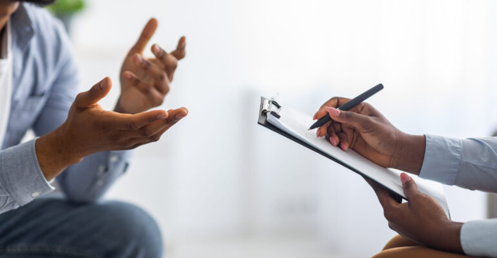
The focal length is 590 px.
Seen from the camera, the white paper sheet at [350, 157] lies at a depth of 84.1 cm.
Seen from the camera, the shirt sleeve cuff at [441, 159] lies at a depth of 89.1 cm.
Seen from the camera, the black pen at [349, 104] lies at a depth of 89.6 cm.
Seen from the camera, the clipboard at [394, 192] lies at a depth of 79.1 cm.
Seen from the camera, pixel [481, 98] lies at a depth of 133.1 cm.
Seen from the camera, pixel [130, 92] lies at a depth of 114.6 cm.
